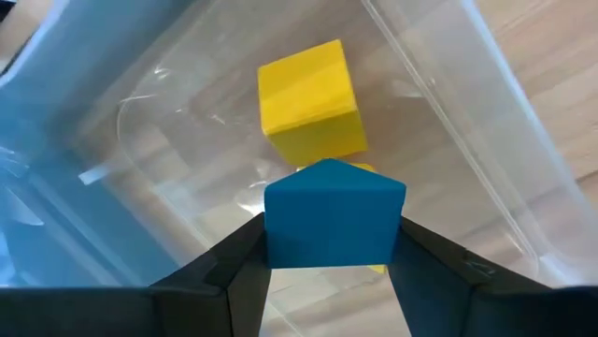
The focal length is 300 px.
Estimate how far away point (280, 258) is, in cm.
8.8
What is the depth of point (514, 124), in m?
0.106
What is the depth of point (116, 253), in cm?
14.2
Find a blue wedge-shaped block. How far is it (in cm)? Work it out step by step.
Pixel: (334, 204)
Edge pixels: (266, 215), (401, 210)
Size in the image = √((401 - 266)² + (215 - 210)²) = 135 px
Actual size ≈ 3.7 cm
Distance from the camera = focal length × actual size / size in the image = 300 × 3.7 / 135 = 8.2 cm
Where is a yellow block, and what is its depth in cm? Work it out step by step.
Pixel: (312, 127)
Edge pixels: (293, 55), (320, 158)
Size in the image = √((320 - 293)² + (158 - 55)²) = 106 px
Actual size ≈ 3.6 cm
Distance from the camera = focal length × actual size / size in the image = 300 × 3.6 / 106 = 10.2 cm
